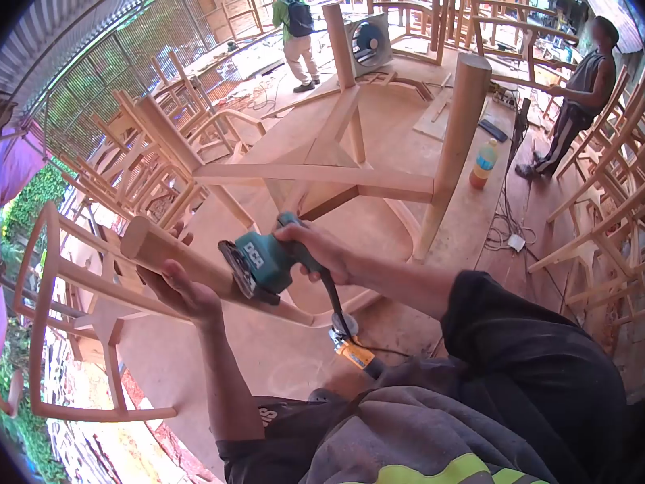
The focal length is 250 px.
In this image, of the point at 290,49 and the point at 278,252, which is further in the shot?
the point at 290,49

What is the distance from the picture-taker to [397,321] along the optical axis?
758 mm

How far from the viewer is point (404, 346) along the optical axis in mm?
718

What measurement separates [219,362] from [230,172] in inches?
18.82

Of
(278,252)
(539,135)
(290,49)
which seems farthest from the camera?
(290,49)

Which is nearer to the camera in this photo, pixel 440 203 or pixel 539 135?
pixel 440 203

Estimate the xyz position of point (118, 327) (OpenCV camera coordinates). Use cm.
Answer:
(-76.7, 31.9, 64.8)

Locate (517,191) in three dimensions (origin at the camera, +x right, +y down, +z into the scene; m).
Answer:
(1.575, -0.405, 1.523)

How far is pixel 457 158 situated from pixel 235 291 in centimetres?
41.0

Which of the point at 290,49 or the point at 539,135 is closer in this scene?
the point at 539,135

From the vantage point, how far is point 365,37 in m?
1.19

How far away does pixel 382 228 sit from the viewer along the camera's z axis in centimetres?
92.0

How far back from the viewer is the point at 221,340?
300mm

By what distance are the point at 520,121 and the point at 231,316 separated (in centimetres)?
184.0

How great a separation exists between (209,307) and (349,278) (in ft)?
0.65

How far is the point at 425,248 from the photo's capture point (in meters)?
0.69

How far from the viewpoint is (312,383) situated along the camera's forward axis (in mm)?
734

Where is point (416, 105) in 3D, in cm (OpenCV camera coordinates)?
(47.7, -69.8, 106.5)

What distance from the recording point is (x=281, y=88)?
115.16 inches

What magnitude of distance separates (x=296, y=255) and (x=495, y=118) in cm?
134.7

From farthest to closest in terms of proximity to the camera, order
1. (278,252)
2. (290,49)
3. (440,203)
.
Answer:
(290,49)
(440,203)
(278,252)

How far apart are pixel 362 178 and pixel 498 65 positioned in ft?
6.44

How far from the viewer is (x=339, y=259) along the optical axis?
346 mm
